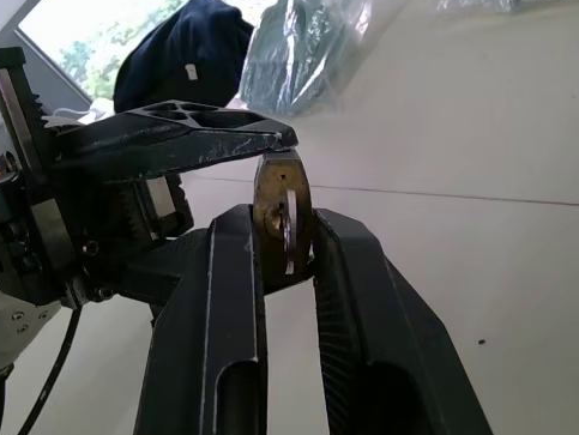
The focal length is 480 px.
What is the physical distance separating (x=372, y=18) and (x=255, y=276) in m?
0.56

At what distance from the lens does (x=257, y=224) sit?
92 millimetres

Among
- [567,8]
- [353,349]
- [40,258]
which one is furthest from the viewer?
[567,8]

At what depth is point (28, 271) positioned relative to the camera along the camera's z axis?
127mm

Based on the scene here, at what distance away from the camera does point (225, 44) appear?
92.4cm

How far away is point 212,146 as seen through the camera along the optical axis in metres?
0.10

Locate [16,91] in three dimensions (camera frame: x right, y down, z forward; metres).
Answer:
(-0.073, -0.033, 0.118)

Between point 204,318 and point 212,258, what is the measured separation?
13 mm

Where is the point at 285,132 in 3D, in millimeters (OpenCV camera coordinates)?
(-1, -18, 100)

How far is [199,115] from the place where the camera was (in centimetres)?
11.5

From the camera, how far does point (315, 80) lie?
51.4cm

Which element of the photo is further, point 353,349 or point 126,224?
point 126,224

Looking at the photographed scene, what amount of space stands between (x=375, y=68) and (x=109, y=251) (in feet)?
1.41

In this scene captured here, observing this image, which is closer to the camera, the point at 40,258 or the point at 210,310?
the point at 210,310

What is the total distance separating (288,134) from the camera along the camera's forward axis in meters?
0.10

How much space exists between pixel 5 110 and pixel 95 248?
4.6 cm

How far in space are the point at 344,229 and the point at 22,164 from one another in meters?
0.09

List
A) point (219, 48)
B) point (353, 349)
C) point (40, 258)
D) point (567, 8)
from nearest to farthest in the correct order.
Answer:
point (353, 349) → point (40, 258) → point (567, 8) → point (219, 48)

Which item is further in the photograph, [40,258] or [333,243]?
[40,258]

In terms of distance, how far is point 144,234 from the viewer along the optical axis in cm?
14.3

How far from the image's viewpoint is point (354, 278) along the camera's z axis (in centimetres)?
7.3

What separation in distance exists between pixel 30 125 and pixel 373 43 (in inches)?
19.14

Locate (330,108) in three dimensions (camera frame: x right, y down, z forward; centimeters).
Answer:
(4.4, -11.9, 51.6)
